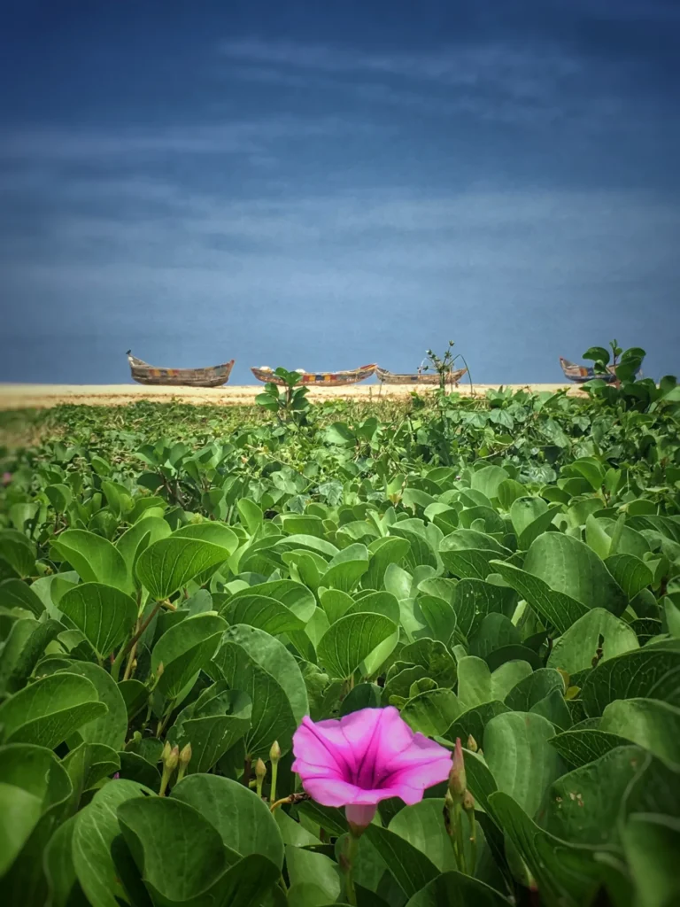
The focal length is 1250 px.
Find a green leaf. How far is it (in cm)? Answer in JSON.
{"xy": [263, 686], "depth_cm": 57.9}
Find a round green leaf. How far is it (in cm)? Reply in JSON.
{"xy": [100, 615], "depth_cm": 64.5}
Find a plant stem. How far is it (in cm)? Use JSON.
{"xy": [459, 837], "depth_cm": 49.6}
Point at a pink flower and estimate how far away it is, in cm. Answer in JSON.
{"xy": [367, 762], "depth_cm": 53.3}
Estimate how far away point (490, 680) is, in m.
0.633
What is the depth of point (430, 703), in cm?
59.6
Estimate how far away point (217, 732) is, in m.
0.559
